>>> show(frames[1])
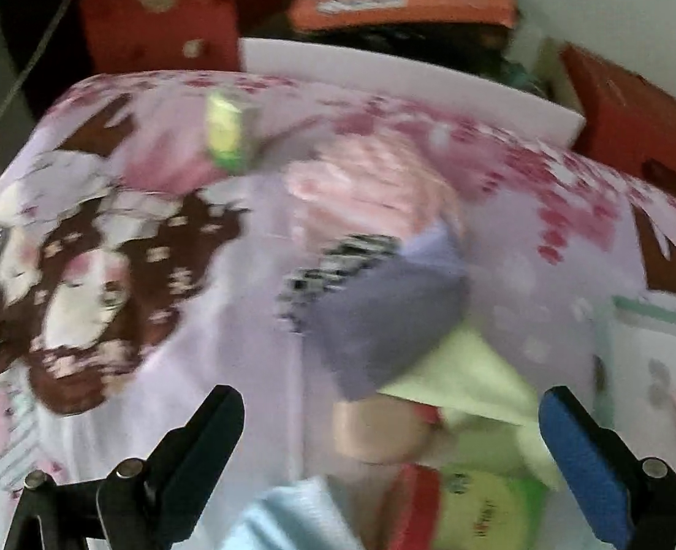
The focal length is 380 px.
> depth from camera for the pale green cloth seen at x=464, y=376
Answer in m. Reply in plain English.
It's 0.174 m away.
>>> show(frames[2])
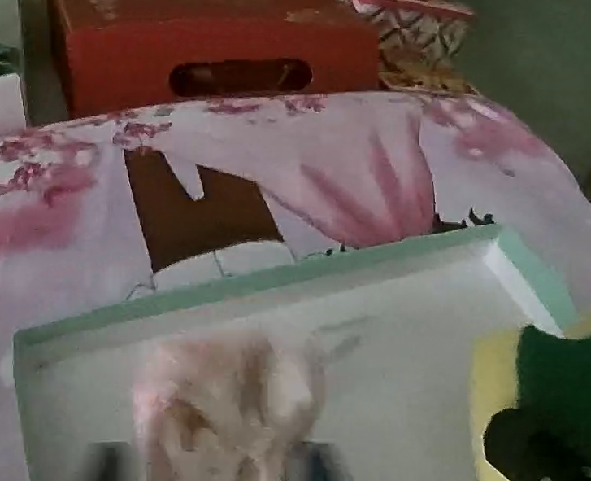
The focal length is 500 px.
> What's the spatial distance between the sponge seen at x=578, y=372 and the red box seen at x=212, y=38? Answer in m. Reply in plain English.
roughly 0.412 m
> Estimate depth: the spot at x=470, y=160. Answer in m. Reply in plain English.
0.414 m or so.
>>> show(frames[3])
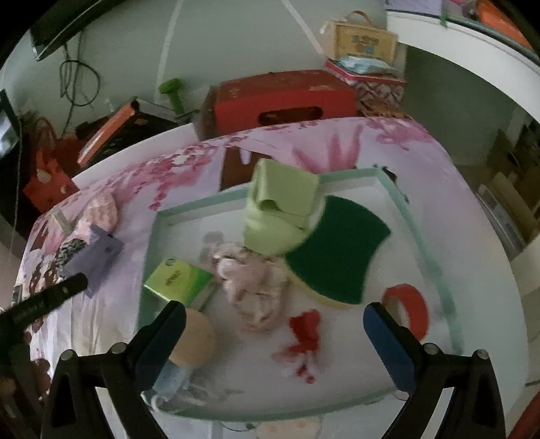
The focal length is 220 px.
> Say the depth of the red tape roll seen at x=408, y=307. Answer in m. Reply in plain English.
Close to 0.118 m.
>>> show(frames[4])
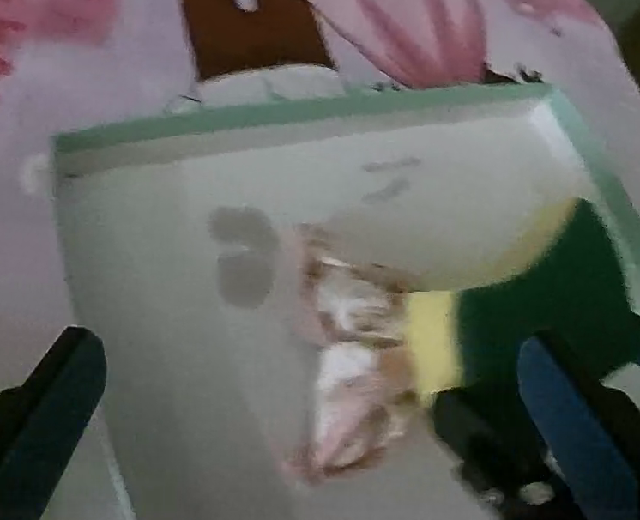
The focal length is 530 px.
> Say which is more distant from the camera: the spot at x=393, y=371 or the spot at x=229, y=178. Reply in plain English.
The spot at x=229, y=178, I'd say.
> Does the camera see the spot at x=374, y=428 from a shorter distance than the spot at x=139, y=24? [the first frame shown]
yep
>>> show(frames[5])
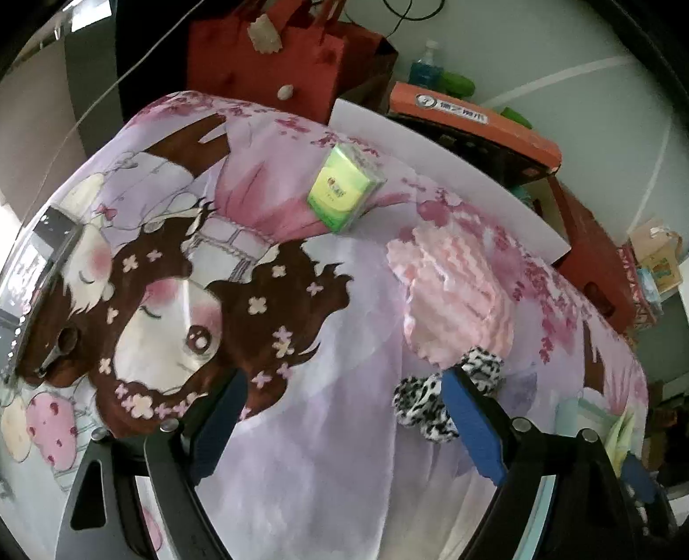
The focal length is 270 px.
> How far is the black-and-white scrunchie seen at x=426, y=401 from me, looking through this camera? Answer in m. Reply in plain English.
That's 0.136 m.
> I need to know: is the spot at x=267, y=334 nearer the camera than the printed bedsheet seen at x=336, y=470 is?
nope
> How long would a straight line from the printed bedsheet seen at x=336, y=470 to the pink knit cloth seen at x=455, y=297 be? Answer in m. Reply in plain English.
approx 0.154 m
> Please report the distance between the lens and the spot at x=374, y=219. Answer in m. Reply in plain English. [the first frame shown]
That's 0.251 m.
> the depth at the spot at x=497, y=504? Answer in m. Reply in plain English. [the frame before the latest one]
0.120 m from the camera.
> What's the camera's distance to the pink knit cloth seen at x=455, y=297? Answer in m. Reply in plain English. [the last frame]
Its depth is about 0.204 m.
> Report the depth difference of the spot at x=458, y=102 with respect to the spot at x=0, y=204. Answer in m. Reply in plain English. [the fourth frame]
The gap is 0.088 m.
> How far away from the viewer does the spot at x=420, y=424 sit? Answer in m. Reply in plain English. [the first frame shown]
The spot at x=420, y=424 sits about 0.183 m away.
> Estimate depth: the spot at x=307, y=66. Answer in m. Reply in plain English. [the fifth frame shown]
Estimated at 0.284 m.
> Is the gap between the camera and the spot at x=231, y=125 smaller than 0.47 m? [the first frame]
yep
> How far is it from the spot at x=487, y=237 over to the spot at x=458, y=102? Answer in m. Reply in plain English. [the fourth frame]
Best guess: 0.075 m.
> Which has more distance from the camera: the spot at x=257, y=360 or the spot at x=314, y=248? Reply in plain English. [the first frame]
It's the spot at x=314, y=248.
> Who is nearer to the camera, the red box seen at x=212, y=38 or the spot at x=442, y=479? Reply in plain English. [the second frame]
Pretty sure it's the spot at x=442, y=479.
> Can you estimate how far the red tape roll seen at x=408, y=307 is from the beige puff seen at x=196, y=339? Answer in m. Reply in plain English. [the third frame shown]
Roughly 0.159 m.
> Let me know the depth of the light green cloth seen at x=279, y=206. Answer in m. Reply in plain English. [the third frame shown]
About 0.217 m from the camera.
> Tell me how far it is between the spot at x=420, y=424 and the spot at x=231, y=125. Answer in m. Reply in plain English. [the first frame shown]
Around 0.241 m, point to point.
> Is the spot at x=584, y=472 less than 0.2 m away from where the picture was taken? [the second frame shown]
yep
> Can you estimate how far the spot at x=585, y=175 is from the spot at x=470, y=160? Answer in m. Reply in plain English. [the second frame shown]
Roughly 1.419 m.
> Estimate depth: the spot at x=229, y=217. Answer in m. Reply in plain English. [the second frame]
Estimated at 0.304 m.
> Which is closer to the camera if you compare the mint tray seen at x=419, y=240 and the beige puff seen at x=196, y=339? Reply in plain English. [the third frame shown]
The beige puff, I think.
